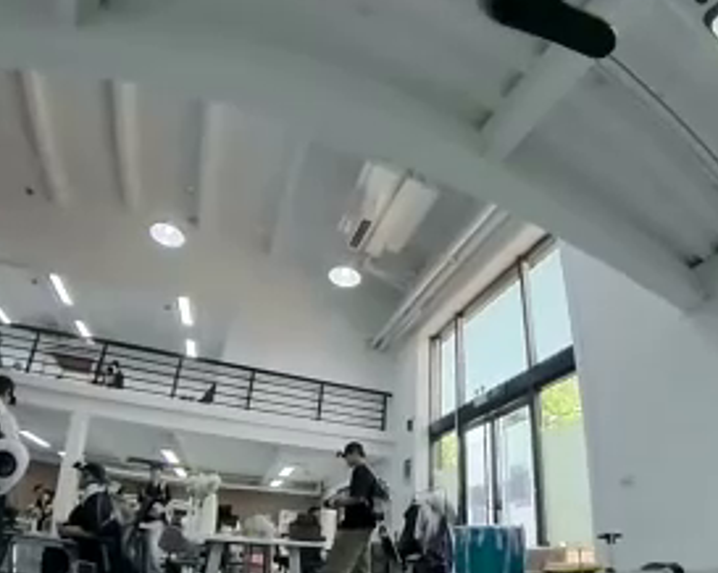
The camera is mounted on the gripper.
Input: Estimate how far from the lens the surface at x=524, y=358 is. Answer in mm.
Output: 4840 mm
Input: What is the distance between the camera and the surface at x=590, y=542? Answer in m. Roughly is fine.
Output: 2.83 m
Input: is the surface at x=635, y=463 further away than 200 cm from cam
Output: yes
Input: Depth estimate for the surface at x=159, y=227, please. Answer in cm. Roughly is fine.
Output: 649 cm
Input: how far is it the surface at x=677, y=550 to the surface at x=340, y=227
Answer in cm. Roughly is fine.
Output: 638 cm
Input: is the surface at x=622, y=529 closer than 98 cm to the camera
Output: no
